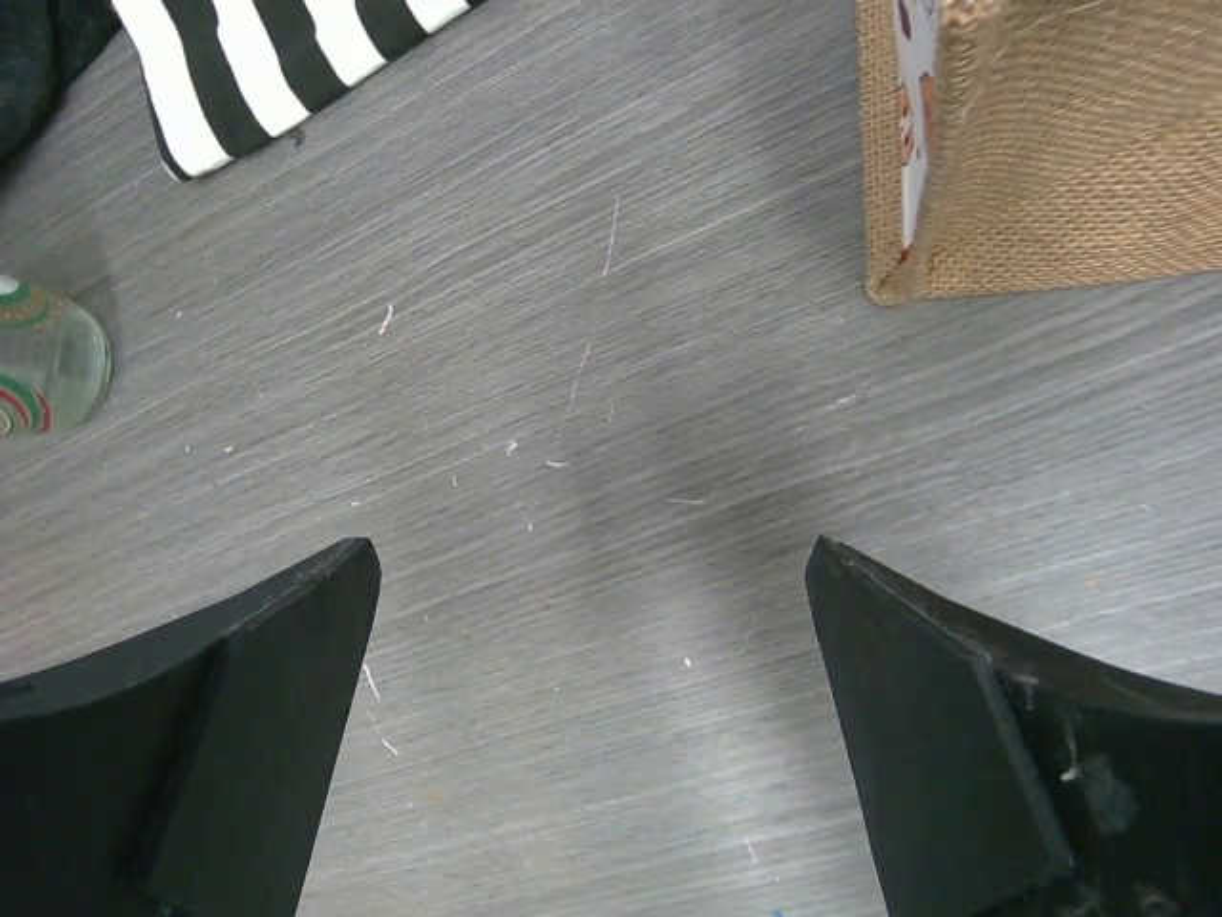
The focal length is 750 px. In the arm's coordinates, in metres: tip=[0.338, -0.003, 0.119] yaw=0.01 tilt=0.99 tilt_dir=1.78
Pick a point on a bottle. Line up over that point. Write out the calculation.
Bottle: pixel (52, 344)
Going straight down, the gripper lands at: (687, 547)
Gap right in the picture: about -0.249 m
Gap up in the picture: about 0.078 m
Picture right, in the arm's axes = (cos(yaw), sin(yaw)) = (cos(0.01), sin(0.01)) = (1.000, 0.010)
Picture up, in the arm's axes = (-sin(yaw), cos(yaw)) = (-0.010, 1.000)
Move = gap right * picture right + gap up * picture up = -0.249 * (1.000, 0.010) + 0.078 * (-0.010, 1.000) = (-0.250, 0.076) m
New position = tip + move = (0.338, -0.003) + (-0.250, 0.076) = (0.088, 0.073) m
Distance to move = sqrt((-0.250)^2 + 0.076^2) = 0.261 m
Lined up already (within 0.02 m)? 0.261 >= 0.02, so no
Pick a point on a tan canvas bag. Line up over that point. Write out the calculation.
Tan canvas bag: pixel (1062, 123)
Going straight down, the gripper lands at: (687, 547)
Gap right in the picture: about 0.092 m
Gap up in the picture: about 0.084 m
Picture right, in the arm's axes = (cos(yaw), sin(yaw)) = (cos(0.01), sin(0.01)) = (1.000, 0.010)
Picture up, in the arm's axes = (-sin(yaw), cos(yaw)) = (-0.010, 1.000)
Move = gap right * picture right + gap up * picture up = 0.092 * (1.000, 0.010) + 0.084 * (-0.010, 1.000) = (0.091, 0.085) m
New position = tip + move = (0.338, -0.003) + (0.091, 0.085) = (0.429, 0.082) m
Distance to move = sqrt(0.091^2 + 0.085^2) = 0.125 m
Lined up already (within 0.02 m)? 0.125 >= 0.02, so no
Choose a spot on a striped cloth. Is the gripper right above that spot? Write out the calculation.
Striped cloth: pixel (239, 71)
Going straight down, the gripper lands at: (687, 547)
Gap right in the picture: about -0.177 m
Gap up in the picture: about 0.190 m
Picture right, in the arm's axes = (cos(yaw), sin(yaw)) = (cos(0.01), sin(0.01)) = (1.000, 0.010)
Picture up, in the arm's axes = (-sin(yaw), cos(yaw)) = (-0.010, 1.000)
Move = gap right * picture right + gap up * picture up = -0.177 * (1.000, 0.010) + 0.190 * (-0.010, 1.000) = (-0.179, 0.188) m
New position = tip + move = (0.338, -0.003) + (-0.179, 0.188) = (0.159, 0.185) m
Distance to move = sqrt((-0.179)^2 + 0.188^2) = 0.260 m
Lined up (within 0.02 m)? 0.260 >= 0.02, so no
